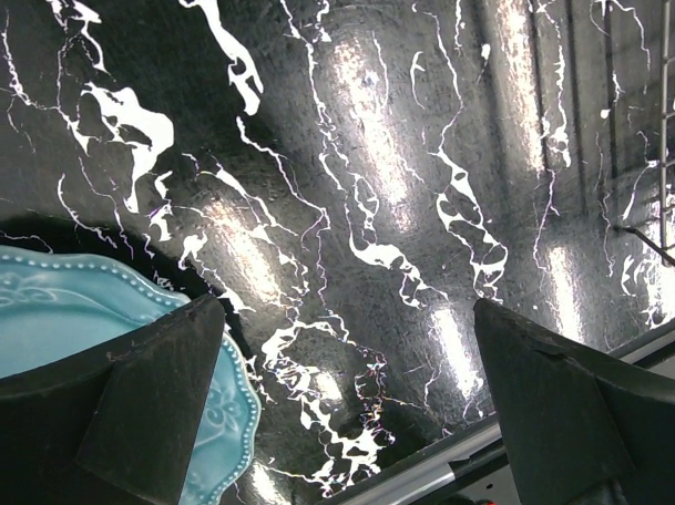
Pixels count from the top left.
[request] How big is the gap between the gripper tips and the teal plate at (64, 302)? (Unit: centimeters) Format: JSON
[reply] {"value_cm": 14.8}
